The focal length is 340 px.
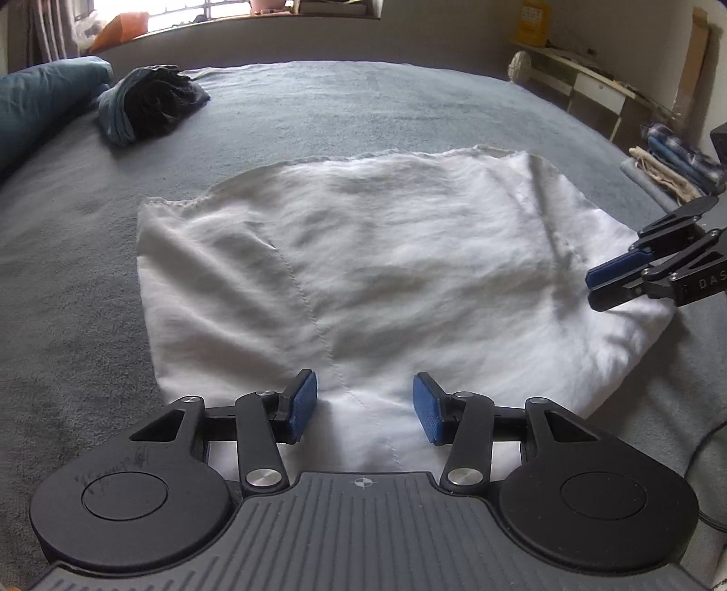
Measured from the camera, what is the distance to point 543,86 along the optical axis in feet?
4.265

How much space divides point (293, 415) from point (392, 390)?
0.277 feet

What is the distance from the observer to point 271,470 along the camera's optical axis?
0.065 m

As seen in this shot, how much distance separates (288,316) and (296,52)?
154.8cm

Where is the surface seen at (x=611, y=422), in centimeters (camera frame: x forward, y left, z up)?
(18.5, -17.4, -8.8)

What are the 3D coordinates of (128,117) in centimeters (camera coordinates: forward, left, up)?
(35.1, 34.8, 26.4)

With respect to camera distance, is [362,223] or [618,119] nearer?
[362,223]

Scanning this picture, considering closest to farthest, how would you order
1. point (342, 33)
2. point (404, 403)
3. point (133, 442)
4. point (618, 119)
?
point (133, 442)
point (404, 403)
point (618, 119)
point (342, 33)

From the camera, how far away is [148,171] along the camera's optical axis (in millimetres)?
330

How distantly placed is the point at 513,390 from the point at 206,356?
0.174m

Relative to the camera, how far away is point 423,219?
276mm

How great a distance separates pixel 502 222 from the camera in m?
0.289

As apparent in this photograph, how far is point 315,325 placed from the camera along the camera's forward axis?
20.1cm

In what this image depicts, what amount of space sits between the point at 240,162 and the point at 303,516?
1.240 feet

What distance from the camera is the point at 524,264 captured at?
255 millimetres

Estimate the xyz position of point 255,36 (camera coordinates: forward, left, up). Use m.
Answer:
(1.105, 0.493, 1.158)

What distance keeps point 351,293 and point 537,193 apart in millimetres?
259

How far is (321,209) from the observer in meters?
0.263

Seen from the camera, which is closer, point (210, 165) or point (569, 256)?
point (569, 256)

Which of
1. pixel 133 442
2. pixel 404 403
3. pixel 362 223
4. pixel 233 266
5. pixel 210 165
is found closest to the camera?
pixel 133 442

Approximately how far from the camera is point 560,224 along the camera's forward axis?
0.313 m

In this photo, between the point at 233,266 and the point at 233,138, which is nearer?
the point at 233,266

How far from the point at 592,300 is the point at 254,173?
306 mm
